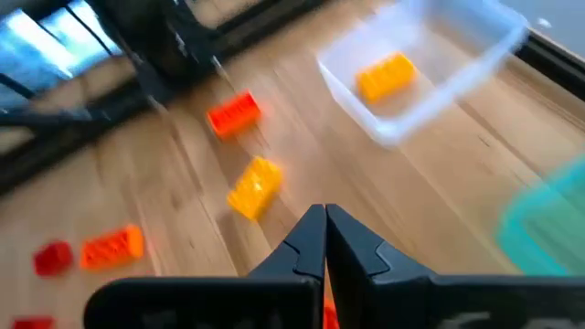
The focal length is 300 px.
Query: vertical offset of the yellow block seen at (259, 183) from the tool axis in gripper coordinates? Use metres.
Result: Go 0.081m down.
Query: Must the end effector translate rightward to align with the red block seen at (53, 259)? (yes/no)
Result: no
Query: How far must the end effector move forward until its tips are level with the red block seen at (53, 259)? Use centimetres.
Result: Approx. 19.3cm.
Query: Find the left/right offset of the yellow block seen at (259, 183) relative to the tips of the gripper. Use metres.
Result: Estimate: 0.056m to the left.
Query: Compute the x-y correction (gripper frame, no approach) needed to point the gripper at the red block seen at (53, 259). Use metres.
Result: Move the gripper 0.306m to the left and 0.173m down.
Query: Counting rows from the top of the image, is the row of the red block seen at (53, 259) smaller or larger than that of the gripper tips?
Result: The row number is larger for the red block seen at (53, 259).
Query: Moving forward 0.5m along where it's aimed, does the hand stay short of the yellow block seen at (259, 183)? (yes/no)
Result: no
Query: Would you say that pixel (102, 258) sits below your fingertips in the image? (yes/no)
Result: Yes.
